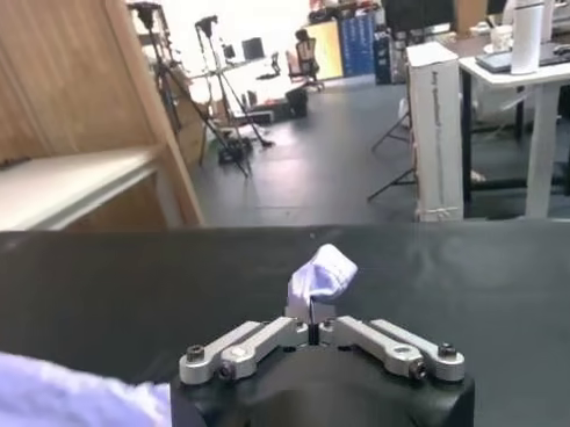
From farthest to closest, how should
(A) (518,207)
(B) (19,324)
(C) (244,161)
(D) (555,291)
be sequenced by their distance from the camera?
1. (C) (244,161)
2. (A) (518,207)
3. (B) (19,324)
4. (D) (555,291)

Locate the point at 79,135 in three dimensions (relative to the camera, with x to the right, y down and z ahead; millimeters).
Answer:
(-821, -313, 1533)

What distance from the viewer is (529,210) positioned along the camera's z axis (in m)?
1.255

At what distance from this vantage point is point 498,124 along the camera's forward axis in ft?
10.285

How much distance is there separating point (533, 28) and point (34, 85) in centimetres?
167.8

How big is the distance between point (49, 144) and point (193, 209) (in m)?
0.849

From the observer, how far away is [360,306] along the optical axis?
34.2cm

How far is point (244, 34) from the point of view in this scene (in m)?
5.479

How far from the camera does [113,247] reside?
1.845 ft

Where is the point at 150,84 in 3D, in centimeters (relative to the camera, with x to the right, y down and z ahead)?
(-37.1, -35.6, 105.8)

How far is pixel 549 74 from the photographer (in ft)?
3.145

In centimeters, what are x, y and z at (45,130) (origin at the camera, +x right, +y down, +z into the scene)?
(-96.9, -33.6, 155.3)

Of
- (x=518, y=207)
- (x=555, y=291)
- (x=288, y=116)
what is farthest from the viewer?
(x=288, y=116)

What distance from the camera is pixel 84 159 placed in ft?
4.116

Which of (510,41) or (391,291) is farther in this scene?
(510,41)

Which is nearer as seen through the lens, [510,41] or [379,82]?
[510,41]

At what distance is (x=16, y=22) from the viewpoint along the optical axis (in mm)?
1371

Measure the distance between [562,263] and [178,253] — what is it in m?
0.425

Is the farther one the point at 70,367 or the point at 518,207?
the point at 518,207

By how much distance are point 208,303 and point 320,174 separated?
8.814 feet

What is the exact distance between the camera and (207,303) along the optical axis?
1.295ft

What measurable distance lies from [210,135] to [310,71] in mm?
2511

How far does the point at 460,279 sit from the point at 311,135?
12.881 feet
